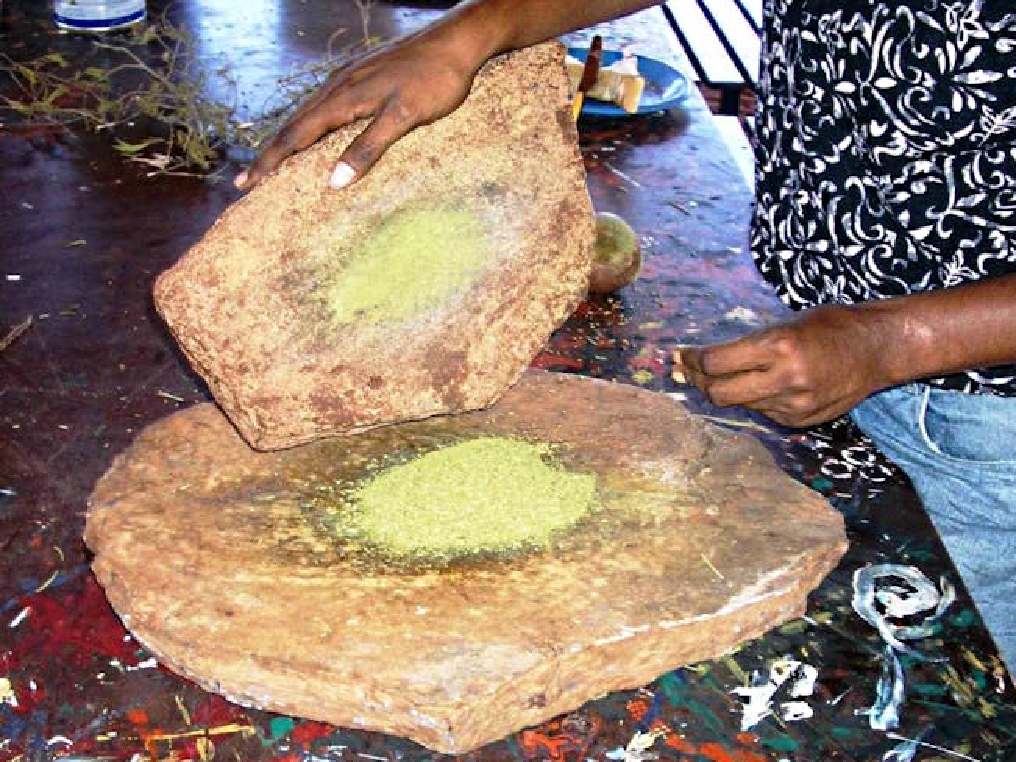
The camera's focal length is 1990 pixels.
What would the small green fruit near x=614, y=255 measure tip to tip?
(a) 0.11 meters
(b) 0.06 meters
b
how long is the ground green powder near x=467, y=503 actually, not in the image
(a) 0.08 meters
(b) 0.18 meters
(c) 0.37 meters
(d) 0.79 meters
b
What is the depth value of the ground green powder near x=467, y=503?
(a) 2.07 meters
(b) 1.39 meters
b
